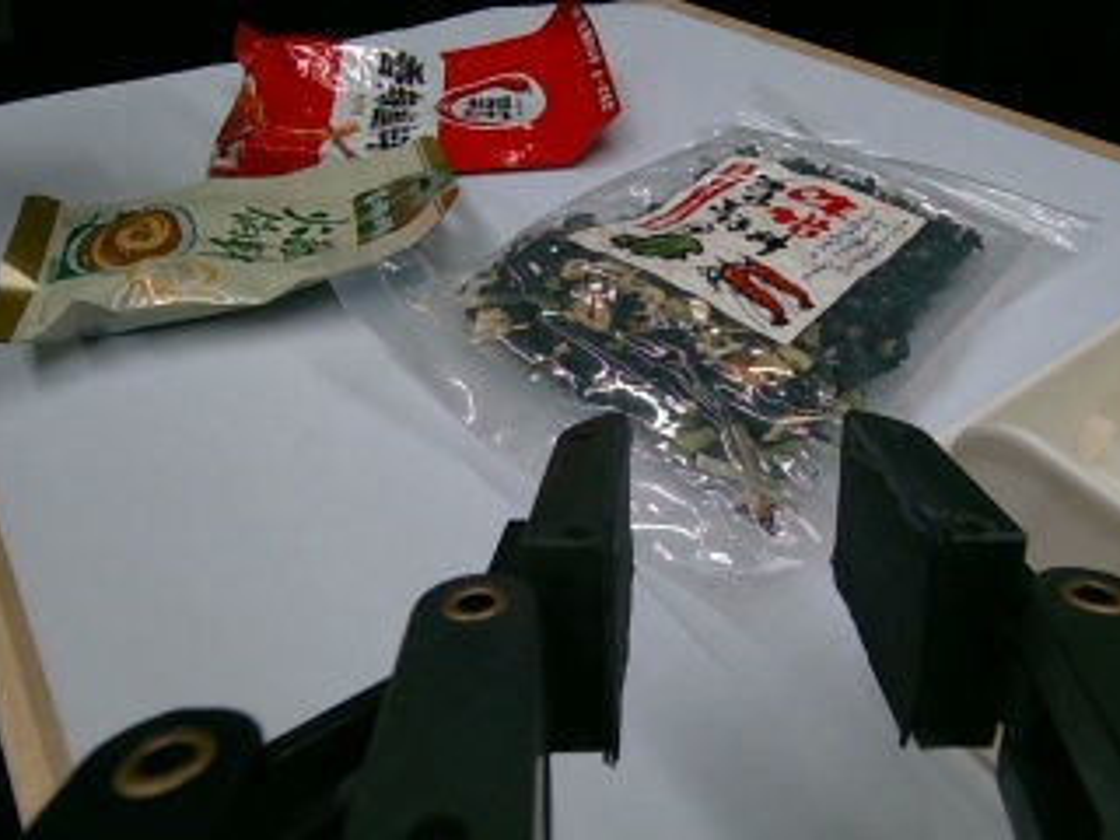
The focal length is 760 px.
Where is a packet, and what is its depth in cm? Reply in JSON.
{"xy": [516, 99], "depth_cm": 44.8}
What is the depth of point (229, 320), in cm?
29.6
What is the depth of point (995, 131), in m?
0.45
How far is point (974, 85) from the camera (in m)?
1.58
